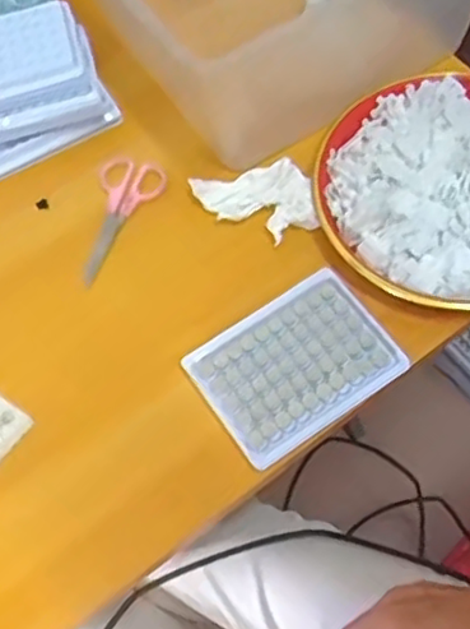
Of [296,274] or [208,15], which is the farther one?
[208,15]

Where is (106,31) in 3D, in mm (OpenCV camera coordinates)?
(-118, -261, 728)

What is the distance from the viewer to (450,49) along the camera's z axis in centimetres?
66.3

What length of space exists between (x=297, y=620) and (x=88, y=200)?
36.3cm

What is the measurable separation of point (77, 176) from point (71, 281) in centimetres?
10.1

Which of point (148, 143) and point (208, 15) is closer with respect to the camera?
point (148, 143)

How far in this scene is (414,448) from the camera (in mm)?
1021

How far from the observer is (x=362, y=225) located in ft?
1.902

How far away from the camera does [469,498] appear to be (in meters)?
1.003

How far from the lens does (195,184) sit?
2.050ft

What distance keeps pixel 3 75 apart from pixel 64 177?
0.092m

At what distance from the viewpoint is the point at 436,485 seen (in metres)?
1.012

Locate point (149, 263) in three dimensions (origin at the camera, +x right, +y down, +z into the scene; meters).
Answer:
(-0.065, -0.039, 0.605)

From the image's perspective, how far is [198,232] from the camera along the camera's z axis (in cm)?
61.5

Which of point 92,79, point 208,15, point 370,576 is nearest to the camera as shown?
point 370,576

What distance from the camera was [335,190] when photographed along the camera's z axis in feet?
1.966

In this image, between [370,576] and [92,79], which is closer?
[370,576]

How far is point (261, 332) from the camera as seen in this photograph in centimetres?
55.6

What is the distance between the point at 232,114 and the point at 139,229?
11.5 cm

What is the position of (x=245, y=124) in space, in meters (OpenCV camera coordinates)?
(0.008, -0.146, 0.602)

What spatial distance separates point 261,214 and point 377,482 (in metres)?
0.551

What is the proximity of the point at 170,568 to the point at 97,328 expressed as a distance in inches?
7.19

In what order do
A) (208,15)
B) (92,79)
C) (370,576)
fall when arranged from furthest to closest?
(208,15)
(92,79)
(370,576)
